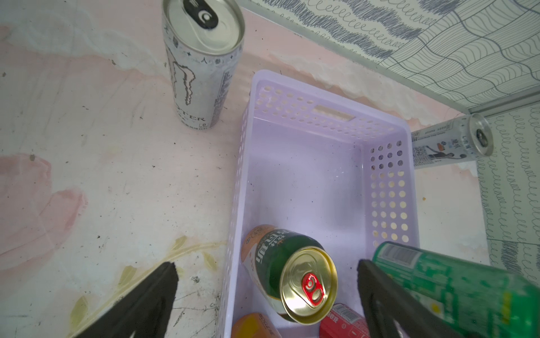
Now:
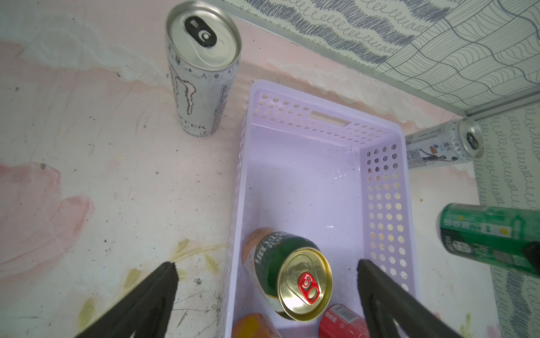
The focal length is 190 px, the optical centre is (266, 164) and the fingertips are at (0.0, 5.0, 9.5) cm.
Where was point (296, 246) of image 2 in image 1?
[300, 245]
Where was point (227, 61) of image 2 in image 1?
[229, 45]
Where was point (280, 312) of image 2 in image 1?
[283, 314]
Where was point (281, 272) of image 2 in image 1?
[284, 272]
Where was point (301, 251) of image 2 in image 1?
[305, 251]
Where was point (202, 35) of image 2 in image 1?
[202, 15]
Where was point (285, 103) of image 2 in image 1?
[288, 96]
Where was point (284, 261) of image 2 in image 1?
[287, 261]
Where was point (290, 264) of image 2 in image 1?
[294, 264]
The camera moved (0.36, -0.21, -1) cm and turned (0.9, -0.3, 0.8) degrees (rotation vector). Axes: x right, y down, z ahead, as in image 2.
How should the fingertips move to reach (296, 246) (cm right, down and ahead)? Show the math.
Same point in image 1: (300, 245)
Lens distortion: small
With the camera's turn undone = (300, 245) rotated by (-0.9, 0.3, -0.8) degrees = (302, 248)
Parallax in x = 302 - 296 = 6 px, too small to triangulate
Depth ≈ 17.0 cm
Right of the camera ≈ 2.7 cm
Down from the camera ≈ 6.9 cm
Offset = (right, down, depth) - fingertips = (2.7, 6.9, 17.0) - (0.0, 5.0, 9.5) = (2.7, 1.9, 7.5) cm
Would closing now pinch that exact spot? no
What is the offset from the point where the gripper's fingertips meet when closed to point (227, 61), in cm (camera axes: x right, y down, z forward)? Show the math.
Same point in image 1: (229, 45)
Lens distortion: small
With the camera's turn undone = (229, 45) rotated by (-0.9, 0.3, -0.8) degrees = (229, 50)
Parallax in y = 50 - 61 = -11 px
Pixels from centre = 50 - 164 = -114 px
Depth = (focal length * move down - pixels from centre * move ahead) / parallax = (190 * (-0.21) - (-114) * (-1)) / (-11) = (-39.9 - 114) / (-11) = -153.9 / (-11) = 14.0 cm
Right of the camera ≈ -2.9 cm
Down from the camera ≈ -7.1 cm
Offset = (right, down, depth) - fingertips = (-2.9, -7.1, 14.0) - (0.0, 5.0, 9.5) = (-2.9, -12.1, 4.5) cm
Would closing now pinch that exact spot? no
